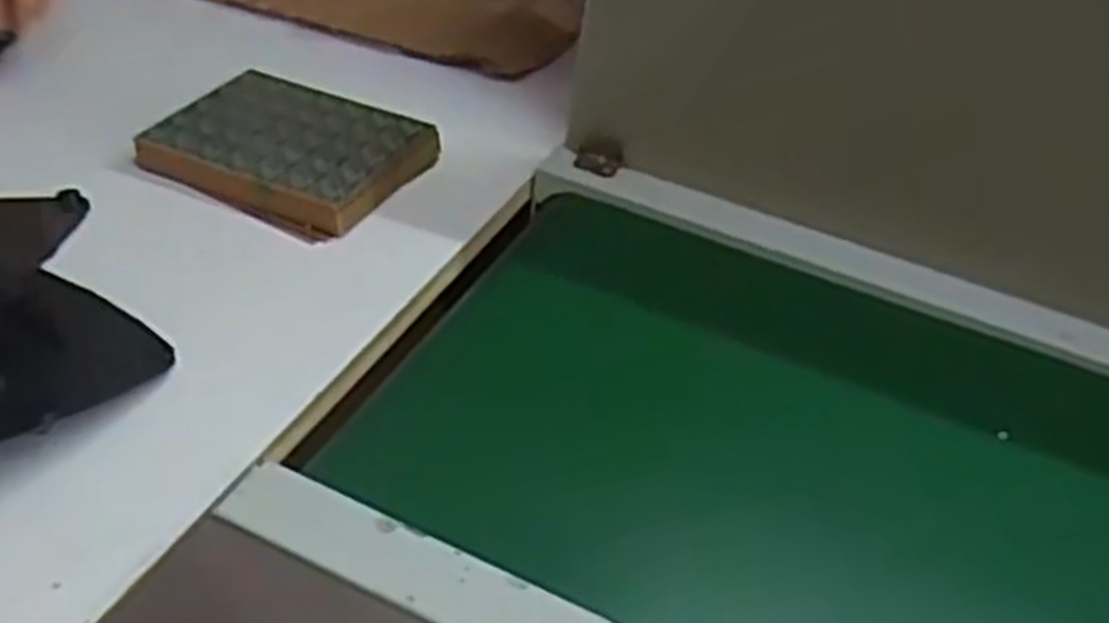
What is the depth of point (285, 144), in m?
0.691
